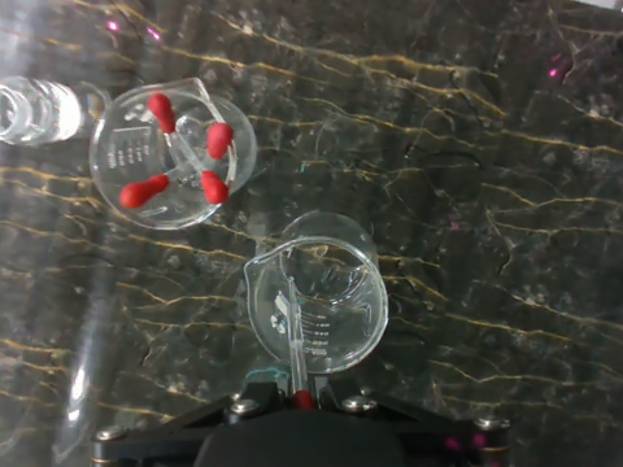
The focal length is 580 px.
estimated depth of the surface at x=133, y=274 (cm): 47
distance camera to the surface at x=257, y=56 (cm): 43
distance from the surface at x=225, y=74 to the surface at x=384, y=362 (cm): 25
the surface at x=579, y=170 depth from viewpoint (cm): 43
the surface at x=521, y=184 → the surface at x=473, y=332 length (cm): 12
